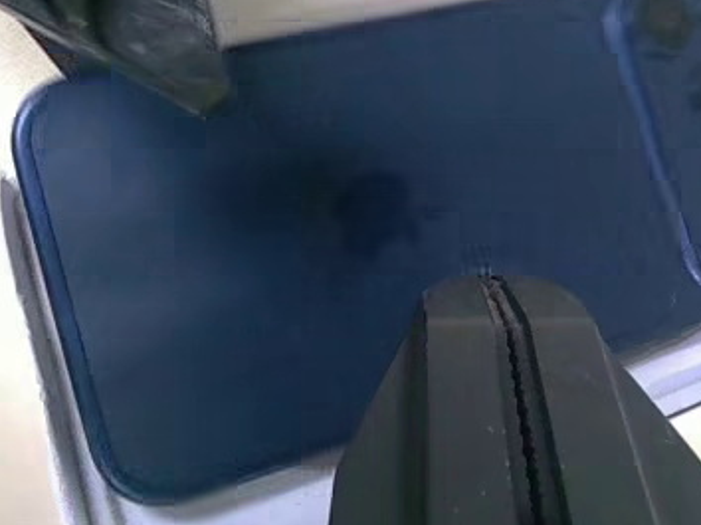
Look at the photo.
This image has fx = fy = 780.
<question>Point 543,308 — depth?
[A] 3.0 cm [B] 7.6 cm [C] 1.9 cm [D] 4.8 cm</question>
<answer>[B]</answer>
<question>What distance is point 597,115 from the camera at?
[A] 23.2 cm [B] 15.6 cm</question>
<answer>[B]</answer>
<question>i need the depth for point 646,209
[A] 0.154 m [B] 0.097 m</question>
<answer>[A]</answer>
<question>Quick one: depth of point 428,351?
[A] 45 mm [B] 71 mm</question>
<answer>[B]</answer>
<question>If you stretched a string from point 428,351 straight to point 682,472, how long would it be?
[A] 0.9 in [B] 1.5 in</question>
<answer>[A]</answer>
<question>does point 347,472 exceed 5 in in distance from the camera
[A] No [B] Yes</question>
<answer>[A]</answer>
